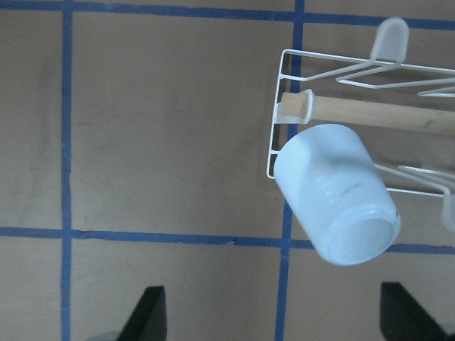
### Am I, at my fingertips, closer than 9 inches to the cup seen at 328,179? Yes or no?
yes

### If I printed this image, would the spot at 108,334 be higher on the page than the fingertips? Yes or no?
no

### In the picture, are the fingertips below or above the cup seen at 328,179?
below

